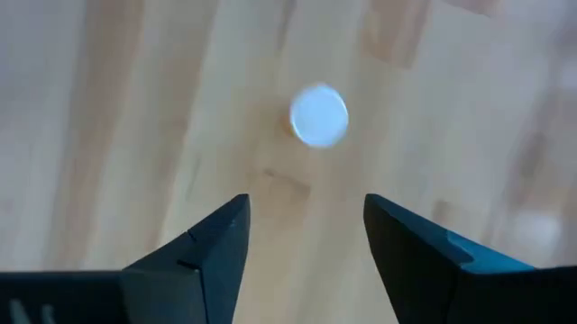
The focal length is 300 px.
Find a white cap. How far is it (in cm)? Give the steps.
Location: (319, 115)
Edges: (290, 115), (347, 115)
Size in the image = 347 - 290 = 57 px
True size ≈ 2.5 cm
Depth = focal length · true size / size in the image = 300 · 2.5 / 57 = 13.2 cm
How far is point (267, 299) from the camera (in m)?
0.199
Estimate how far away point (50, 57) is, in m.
0.174
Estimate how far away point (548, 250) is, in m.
0.210
